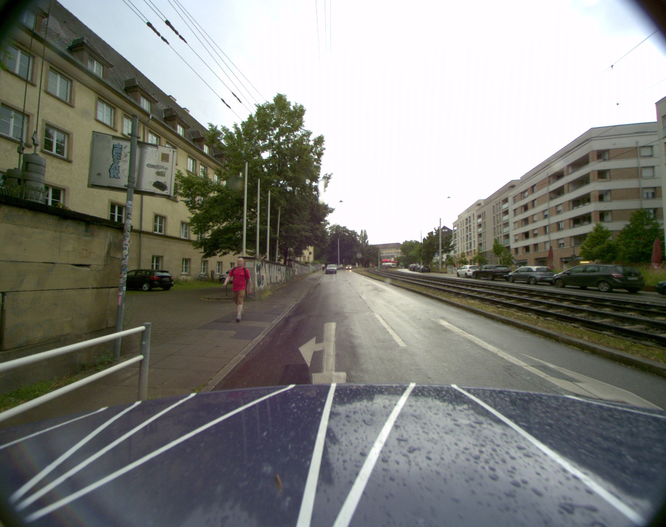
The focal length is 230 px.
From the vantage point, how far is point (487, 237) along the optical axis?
66.0 meters

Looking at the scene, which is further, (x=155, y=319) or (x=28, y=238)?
(x=155, y=319)

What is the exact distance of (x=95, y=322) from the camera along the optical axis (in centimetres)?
342

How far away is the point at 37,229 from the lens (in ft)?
9.08

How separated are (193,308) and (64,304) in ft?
21.6

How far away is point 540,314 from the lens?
7.82m

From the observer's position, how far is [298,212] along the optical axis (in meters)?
18.8

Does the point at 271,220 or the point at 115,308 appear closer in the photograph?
the point at 115,308

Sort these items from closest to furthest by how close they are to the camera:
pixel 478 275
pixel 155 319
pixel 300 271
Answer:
pixel 155 319
pixel 300 271
pixel 478 275

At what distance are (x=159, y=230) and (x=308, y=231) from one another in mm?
16681

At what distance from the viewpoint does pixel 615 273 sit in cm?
1298

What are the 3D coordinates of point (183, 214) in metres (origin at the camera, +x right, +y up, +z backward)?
(-16.23, 5.51, -25.12)

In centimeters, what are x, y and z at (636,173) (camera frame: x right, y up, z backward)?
(4162, 1267, -3219)

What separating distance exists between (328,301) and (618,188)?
154 ft

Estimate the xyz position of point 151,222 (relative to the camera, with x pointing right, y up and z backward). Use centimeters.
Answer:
(-1687, 404, -2161)

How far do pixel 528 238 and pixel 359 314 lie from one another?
185ft

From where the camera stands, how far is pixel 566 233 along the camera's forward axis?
1489 inches

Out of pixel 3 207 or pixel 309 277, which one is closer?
pixel 3 207

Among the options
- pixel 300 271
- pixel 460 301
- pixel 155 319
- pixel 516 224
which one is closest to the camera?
pixel 155 319

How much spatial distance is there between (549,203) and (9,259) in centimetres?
5834

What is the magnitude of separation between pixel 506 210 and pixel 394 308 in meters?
64.6

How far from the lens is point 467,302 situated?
909cm

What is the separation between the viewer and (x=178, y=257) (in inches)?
957
